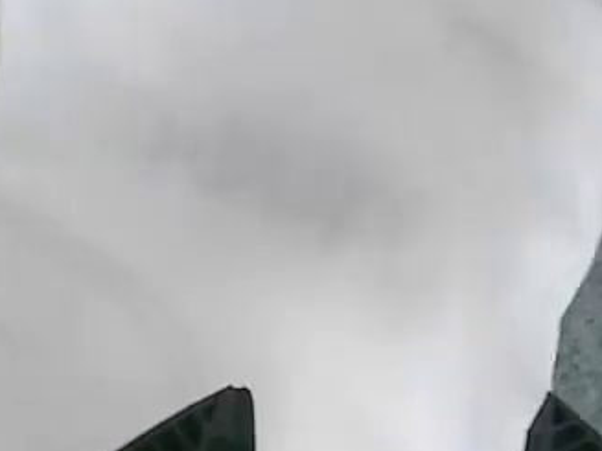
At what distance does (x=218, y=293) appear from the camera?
0.205m

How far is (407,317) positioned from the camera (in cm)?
22.1

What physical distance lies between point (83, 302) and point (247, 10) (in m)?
0.080

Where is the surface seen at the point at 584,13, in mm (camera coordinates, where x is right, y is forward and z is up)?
(76, 227, 57)

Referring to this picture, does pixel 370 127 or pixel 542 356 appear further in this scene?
pixel 542 356

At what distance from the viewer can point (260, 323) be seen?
0.210m

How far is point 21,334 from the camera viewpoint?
0.615 ft

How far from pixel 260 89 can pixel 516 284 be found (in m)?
0.089

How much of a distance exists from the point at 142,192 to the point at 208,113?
25mm

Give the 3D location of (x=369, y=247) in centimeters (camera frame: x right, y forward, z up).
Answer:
(1.8, 21.6, -0.6)

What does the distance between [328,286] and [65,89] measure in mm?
80

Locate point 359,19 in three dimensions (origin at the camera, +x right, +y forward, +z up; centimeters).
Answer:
(1.5, 20.9, 5.1)

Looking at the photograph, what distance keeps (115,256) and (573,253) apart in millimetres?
128

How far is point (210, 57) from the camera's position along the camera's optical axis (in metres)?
0.200

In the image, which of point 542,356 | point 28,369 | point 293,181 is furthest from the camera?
point 542,356

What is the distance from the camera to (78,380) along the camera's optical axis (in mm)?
190

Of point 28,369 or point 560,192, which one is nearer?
point 28,369

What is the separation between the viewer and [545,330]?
0.779 feet

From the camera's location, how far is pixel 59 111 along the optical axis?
0.634 feet

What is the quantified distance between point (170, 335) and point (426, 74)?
0.093 metres

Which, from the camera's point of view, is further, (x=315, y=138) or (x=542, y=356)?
(x=542, y=356)

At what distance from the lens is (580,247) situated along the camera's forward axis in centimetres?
23.6

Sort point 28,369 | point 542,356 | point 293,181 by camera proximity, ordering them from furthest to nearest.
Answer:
point 542,356
point 293,181
point 28,369
